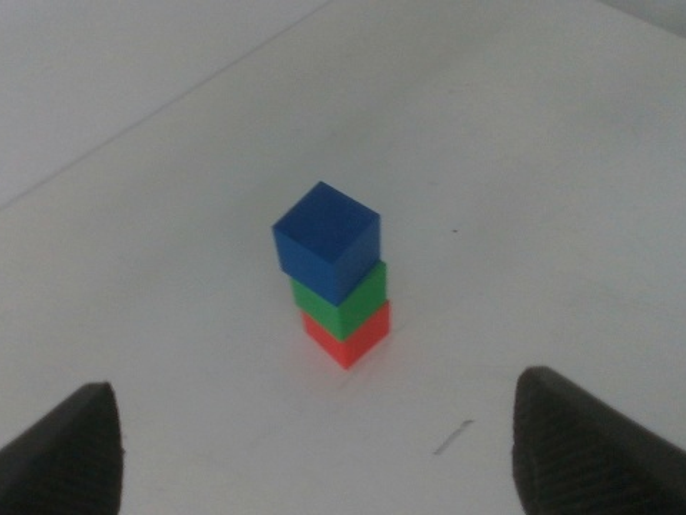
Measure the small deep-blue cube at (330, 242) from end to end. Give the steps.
Physical size ~ 6.8 cm
Opposite edges: (287, 213), (369, 268)
Size in the image = sqrt((369 - 287)**2 + (268 - 213)**2) = 99 px
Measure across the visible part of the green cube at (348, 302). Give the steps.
Physical size ~ 5.9 cm
Opposite edges: (306, 312), (384, 295)
Size in the image = sqrt((384 - 306)**2 + (312 - 295)**2) = 80 px
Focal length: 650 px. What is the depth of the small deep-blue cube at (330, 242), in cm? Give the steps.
Depth = focal length * physical size / size in the image = 650 * 6.8 / 99 = 44.6 cm
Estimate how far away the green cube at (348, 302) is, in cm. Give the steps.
Depth = focal length * physical size / size in the image = 650 * 5.9 / 80 = 47.9 cm
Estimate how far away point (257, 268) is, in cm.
59.4
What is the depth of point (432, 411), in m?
0.490
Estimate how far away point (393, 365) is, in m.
0.516
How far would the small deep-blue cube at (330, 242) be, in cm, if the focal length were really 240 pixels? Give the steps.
Depth = focal length * physical size / size in the image = 240 * 6.8 / 99 = 16.5 cm
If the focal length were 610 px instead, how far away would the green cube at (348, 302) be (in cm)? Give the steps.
Depth = focal length * physical size / size in the image = 610 * 5.9 / 80 = 45.0 cm
